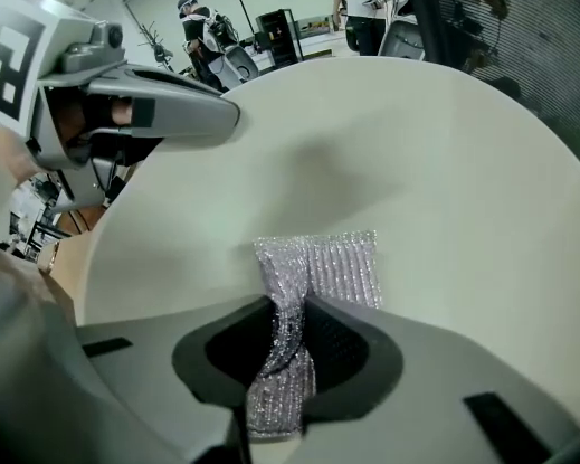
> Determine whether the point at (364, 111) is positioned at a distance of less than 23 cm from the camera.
Yes
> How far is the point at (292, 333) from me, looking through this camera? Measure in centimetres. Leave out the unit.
10.7
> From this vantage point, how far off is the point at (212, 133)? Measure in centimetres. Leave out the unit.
10.7
